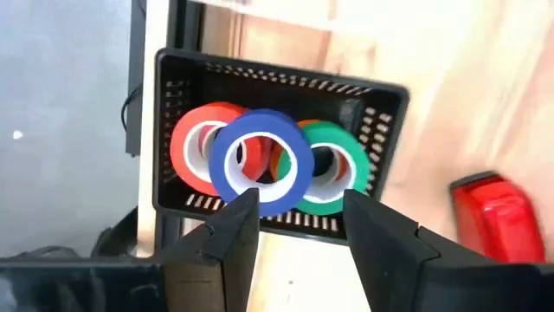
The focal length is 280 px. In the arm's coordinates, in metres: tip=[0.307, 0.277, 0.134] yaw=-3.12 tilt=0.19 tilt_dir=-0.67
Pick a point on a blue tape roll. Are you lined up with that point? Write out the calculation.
Blue tape roll: pixel (260, 160)
Spot straight below the gripper: (310, 172)
Gap right in the picture ≈ -0.034 m
Gap up in the picture ≈ 0.000 m
Picture right, in the arm's axes = (cos(yaw), sin(yaw)) = (cos(-3.12), sin(-3.12)) = (-1.000, -0.022)
Picture up, in the arm's axes = (-sin(yaw), cos(yaw)) = (0.022, -1.000)
Move = gap right × picture right + gap up × picture up = -0.034 × (-1.000, -0.022) + 0.000 × (0.022, -1.000) = (0.034, 0.001) m
New position = tip + move = (0.307, 0.277) + (0.034, 0.001) = (0.341, 0.278) m
Distance to move = √(0.034² + 0.001²) = 0.034 m
Lined up (within 0.02 m)? 0.034 ≥ 0.02, so no
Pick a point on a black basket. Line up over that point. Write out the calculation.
Black basket: pixel (277, 73)
Spot straight below the gripper: (310, 172)
Gap right in the picture ≈ -0.022 m
Gap up in the picture ≈ 0.055 m
Picture right, in the arm's axes = (cos(yaw), sin(yaw)) = (cos(-3.12), sin(-3.12)) = (-1.000, -0.022)
Picture up, in the arm's axes = (-sin(yaw), cos(yaw)) = (0.022, -1.000)
Move = gap right × picture right + gap up × picture up = -0.022 × (-1.000, -0.022) + 0.055 × (0.022, -1.000) = (0.023, -0.055) m
New position = tip + move = (0.307, 0.277) + (0.023, -0.055) = (0.330, 0.222) m
Distance to move = √(0.023² + (-0.055)²) = 0.060 m
Already lined up (within 0.02 m)? 0.060 ≥ 0.02, so no
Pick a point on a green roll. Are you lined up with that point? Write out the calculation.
Green roll: pixel (333, 169)
Spot straight below the gripper: (310, 172)
Gap right in the picture ≈ 0.015 m
Gap up in the picture ≈ -0.013 m
Picture right, in the arm's axes = (cos(yaw), sin(yaw)) = (cos(-3.12), sin(-3.12)) = (-1.000, -0.022)
Picture up, in the arm's axes = (-sin(yaw), cos(yaw)) = (0.022, -1.000)
Move = gap right × picture right + gap up × picture up = 0.015 × (-1.000, -0.022) + (-0.013) × (0.022, -1.000) = (-0.015, 0.013) m
New position = tip + move = (0.307, 0.277) + (-0.015, 0.013) = (0.292, 0.290) m
Distance to move = √((-0.015)² + 0.013²) = 0.01985 m
Lined up (within 0.02 m)? 0.01985 < 0.02, so yes
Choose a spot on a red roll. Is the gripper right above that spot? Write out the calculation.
Red roll: pixel (195, 147)
Spot straight below the gripper: (310, 172)
Gap right in the picture ≈ -0.078 m
Gap up in the picture ≈ 0.009 m
Picture right, in the arm's axes = (cos(yaw), sin(yaw)) = (cos(-3.12), sin(-3.12)) = (-1.000, -0.022)
Picture up, in the arm's axes = (-sin(yaw), cos(yaw)) = (0.022, -1.000)
Move = gap right × picture right + gap up × picture up = -0.078 × (-1.000, -0.022) + 0.009 × (0.022, -1.000) = (0.078, -0.007) m
New position = tip + move = (0.307, 0.277) + (0.078, -0.007) = (0.385, 0.270) m
Distance to move = √(0.078² + (-0.007)²) = 0.078 m
Lined up (within 0.02 m)? 0.078 ≥ 0.02, so no
